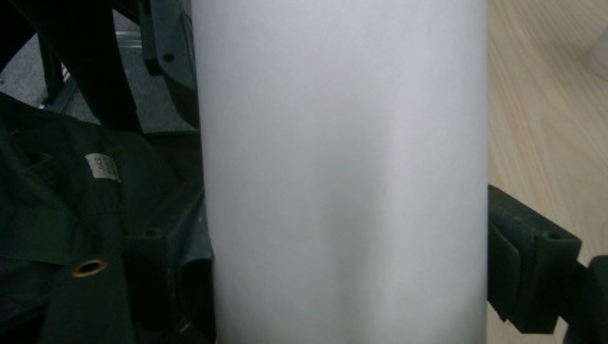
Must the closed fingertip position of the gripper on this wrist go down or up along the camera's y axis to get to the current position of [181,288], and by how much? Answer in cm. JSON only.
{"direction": "down", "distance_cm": 1.9}

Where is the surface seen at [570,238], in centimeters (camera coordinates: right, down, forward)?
(5.6, 1.4, 6.5)

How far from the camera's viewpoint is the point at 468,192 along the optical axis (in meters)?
0.06

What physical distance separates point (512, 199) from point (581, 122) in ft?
0.83

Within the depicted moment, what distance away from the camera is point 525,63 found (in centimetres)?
29.3

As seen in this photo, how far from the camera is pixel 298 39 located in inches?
2.05

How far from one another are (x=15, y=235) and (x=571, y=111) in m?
0.44

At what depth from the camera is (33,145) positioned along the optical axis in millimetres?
268

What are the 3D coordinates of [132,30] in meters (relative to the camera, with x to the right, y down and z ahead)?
(-0.700, -0.578, 1.268)

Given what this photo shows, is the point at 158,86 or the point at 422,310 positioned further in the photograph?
the point at 158,86

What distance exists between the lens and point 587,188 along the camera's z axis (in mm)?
224

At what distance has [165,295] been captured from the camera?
0.07 meters

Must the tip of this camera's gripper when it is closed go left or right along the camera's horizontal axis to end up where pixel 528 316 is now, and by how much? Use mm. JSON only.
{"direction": "right", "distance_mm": 41}

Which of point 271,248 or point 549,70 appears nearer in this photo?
point 271,248

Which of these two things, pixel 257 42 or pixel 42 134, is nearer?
pixel 257 42

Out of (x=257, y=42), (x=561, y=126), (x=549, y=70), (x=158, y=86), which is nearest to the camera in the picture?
(x=257, y=42)

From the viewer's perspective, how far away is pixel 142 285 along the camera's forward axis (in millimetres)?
66

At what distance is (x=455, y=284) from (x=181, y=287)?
5.8 cm

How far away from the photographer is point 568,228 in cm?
20.8

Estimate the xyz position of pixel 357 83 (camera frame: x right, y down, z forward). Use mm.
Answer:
(9, -15, 53)

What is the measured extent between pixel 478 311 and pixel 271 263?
48 millimetres

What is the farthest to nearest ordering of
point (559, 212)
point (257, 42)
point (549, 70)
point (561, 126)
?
point (549, 70) > point (561, 126) > point (559, 212) > point (257, 42)

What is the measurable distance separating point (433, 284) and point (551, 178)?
23.0 centimetres

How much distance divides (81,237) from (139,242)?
22.5cm

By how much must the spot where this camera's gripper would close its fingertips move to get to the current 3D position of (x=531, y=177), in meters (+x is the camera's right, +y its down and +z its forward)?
(0.160, -0.003, 0.117)

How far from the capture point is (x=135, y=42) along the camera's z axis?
1.24 metres

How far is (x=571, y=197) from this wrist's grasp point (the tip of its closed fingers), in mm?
212
